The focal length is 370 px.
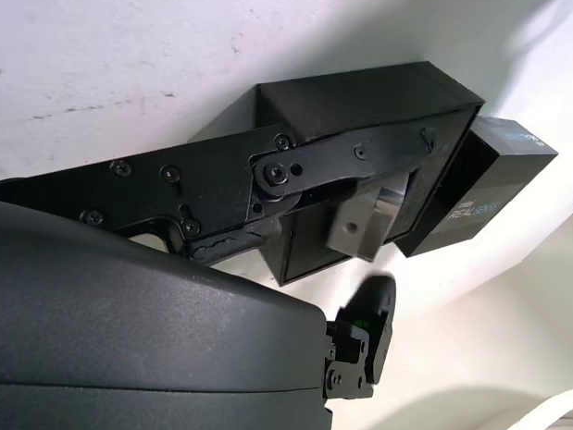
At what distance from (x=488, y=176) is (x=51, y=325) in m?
0.23

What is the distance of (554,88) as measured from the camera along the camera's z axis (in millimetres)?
263

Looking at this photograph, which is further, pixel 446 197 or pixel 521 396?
pixel 521 396

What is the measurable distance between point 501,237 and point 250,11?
0.60 m

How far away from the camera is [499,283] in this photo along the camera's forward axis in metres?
0.99

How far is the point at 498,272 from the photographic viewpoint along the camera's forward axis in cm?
87.8

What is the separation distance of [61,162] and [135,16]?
0.179 ft

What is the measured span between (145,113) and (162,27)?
0.03 m

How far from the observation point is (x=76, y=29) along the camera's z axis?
98 millimetres

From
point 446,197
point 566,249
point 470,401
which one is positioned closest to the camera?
point 446,197

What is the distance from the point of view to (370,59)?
155mm

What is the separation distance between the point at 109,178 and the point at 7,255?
0.03m

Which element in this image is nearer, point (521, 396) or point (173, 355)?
point (173, 355)

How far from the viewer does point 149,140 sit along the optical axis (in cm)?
13.3

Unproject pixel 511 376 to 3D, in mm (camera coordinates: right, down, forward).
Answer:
(569, 410, 889)

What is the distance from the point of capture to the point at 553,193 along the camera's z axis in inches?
20.95

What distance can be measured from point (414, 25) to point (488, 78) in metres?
0.09

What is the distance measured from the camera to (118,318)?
55 mm

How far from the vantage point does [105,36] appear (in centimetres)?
10.2

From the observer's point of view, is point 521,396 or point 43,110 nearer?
point 43,110

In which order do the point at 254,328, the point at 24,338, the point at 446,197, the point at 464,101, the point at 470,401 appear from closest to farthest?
the point at 24,338 < the point at 254,328 < the point at 464,101 < the point at 446,197 < the point at 470,401

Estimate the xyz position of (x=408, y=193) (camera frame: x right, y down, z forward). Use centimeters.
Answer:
(6.0, -1.0, 17.7)

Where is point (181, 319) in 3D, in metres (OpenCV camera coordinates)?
(-0.018, 0.018, 0.062)
